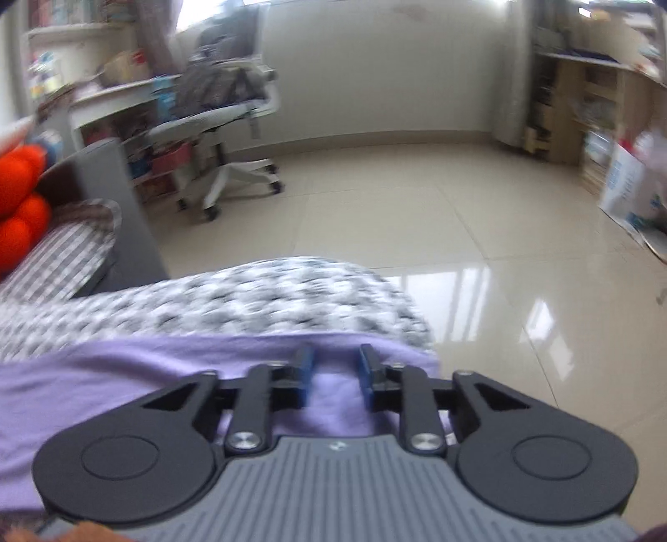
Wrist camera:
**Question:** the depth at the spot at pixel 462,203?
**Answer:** Close to 109.3 centimeters.

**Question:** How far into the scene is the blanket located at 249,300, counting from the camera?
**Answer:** Estimated at 21.7 centimeters.

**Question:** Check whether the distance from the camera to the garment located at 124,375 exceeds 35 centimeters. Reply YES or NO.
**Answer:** NO

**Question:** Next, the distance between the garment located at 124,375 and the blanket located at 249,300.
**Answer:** About 10.4 centimeters apart.

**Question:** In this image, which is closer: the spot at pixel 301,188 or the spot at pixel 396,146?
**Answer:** The spot at pixel 301,188, I think.

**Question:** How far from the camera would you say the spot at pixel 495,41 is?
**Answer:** Somewhere near 134.5 centimeters.

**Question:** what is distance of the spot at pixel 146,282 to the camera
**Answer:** The spot at pixel 146,282 sits about 76.7 centimeters away.

